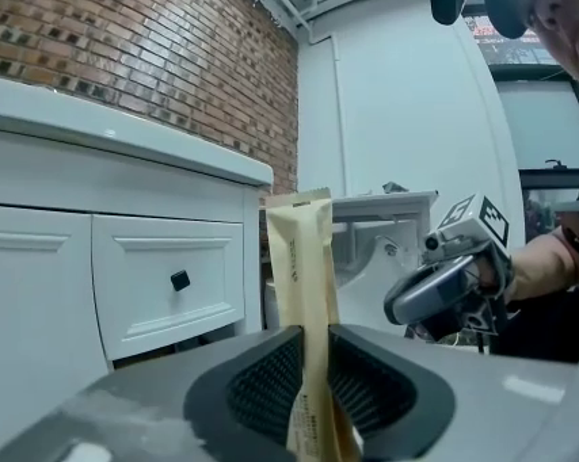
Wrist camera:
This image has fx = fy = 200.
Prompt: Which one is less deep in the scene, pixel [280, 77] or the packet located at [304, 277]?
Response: packet located at [304, 277]

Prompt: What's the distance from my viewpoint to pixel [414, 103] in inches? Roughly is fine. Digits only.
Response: 40

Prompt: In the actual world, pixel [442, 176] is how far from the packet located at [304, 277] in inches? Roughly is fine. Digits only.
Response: 48

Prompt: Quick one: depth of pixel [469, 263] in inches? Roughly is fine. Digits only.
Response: 7

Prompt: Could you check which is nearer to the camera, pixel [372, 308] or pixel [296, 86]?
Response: pixel [372, 308]

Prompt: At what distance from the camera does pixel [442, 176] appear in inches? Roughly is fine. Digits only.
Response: 37

